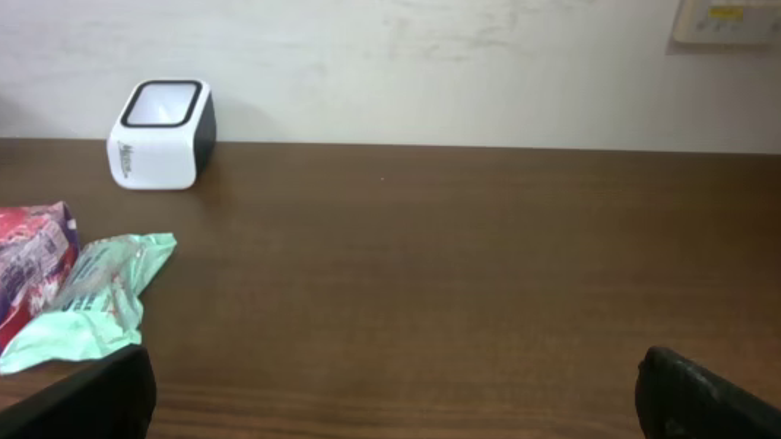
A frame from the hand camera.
### gripper to the green packet: go left or go right? Answer in a sentence.
Measured against the claw, the green packet lies left.

### How far ahead of your fingertips is the green packet, counting only the way the gripper faces in centimeters? Roughly is fine. Answer in a sentence.
Along where the gripper points, the separation between its tips and the green packet is 16 cm.

